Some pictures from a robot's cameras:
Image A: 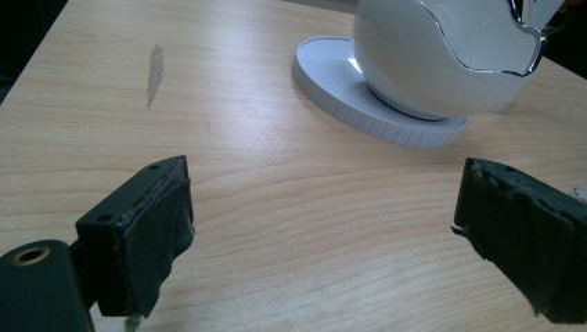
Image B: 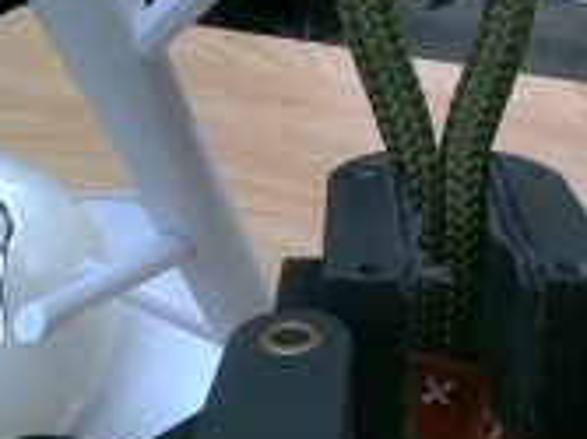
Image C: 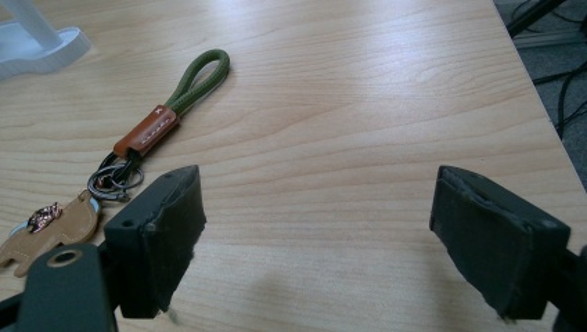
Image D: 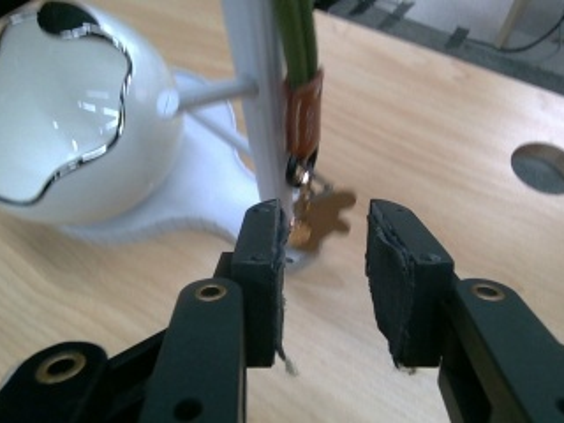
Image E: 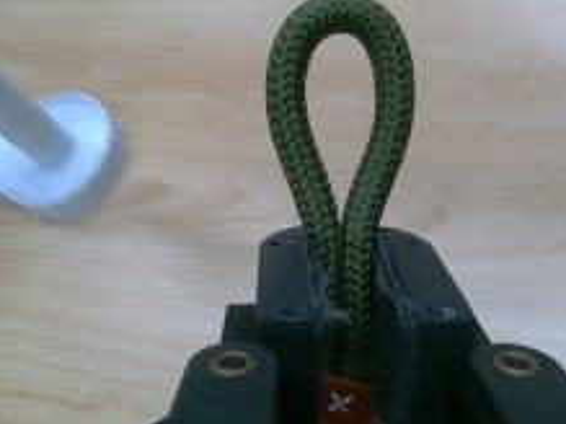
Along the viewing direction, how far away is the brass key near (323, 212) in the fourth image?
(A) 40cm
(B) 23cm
B
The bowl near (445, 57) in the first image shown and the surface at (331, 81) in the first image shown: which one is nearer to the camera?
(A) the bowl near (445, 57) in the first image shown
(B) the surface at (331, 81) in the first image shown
A
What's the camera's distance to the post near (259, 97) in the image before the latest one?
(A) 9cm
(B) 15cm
B
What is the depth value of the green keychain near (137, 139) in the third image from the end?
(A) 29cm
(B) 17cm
B
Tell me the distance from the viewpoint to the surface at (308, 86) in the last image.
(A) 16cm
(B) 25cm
B
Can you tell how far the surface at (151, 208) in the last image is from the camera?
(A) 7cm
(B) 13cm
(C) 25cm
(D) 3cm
C
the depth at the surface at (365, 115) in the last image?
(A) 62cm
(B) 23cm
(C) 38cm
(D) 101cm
B
